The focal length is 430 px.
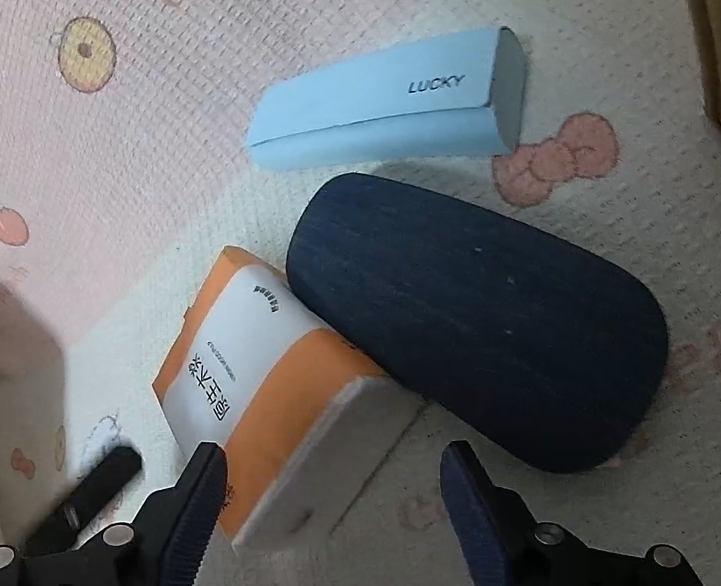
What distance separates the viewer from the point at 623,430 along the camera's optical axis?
0.295ft

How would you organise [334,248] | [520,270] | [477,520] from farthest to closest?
[334,248] > [520,270] > [477,520]

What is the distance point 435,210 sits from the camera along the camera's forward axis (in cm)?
14.8

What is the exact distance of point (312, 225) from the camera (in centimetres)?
18.2

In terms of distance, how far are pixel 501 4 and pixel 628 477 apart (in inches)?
8.03

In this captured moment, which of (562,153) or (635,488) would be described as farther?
(562,153)

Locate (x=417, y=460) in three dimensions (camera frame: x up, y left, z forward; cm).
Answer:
(-5.8, -2.1, 14.1)

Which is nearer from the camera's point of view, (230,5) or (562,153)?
(562,153)

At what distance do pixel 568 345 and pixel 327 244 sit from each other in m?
0.101

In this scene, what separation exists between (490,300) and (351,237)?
63 millimetres

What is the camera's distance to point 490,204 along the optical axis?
5.82 inches

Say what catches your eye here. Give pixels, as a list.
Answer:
- orange-and-white tissue pack (257,380)
- dark navy glasses case (483,324)

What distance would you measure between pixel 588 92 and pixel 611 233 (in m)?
0.060

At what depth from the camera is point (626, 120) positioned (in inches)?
4.81

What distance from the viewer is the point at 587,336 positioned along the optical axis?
103 millimetres

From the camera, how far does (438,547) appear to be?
0.404 ft

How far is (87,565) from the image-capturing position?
0.054 metres

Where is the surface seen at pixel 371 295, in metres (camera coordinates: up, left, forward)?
(-0.001, -0.004, 0.152)
